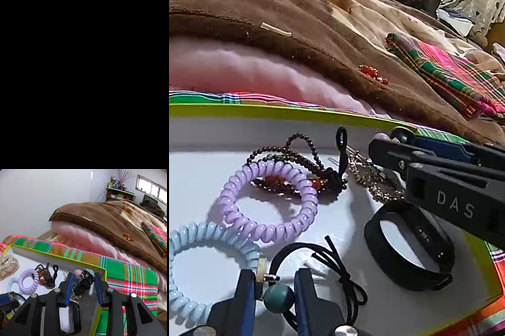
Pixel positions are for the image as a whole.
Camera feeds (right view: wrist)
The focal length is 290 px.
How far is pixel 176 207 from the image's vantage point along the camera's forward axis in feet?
0.460

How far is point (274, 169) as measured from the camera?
0.163 metres

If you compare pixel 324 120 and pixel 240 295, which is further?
pixel 324 120

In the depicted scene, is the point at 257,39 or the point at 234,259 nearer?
the point at 234,259

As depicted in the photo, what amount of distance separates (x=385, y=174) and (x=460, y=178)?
98 millimetres

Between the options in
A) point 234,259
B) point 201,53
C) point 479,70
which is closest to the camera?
point 234,259

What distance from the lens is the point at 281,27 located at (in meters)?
0.349

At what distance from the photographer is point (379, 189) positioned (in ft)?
0.685

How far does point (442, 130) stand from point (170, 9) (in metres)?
0.419

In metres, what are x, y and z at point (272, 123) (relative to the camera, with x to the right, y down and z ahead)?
(-0.043, -0.030, 0.188)

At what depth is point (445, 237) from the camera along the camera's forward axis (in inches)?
7.18

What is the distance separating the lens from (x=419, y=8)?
1.925m

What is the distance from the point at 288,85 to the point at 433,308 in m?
0.280

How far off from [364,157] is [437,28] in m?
1.564

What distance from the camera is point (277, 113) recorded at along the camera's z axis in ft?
0.609

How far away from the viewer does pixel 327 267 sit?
0.501 ft

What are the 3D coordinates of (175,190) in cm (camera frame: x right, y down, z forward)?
(-9.2, 1.2, 14.7)
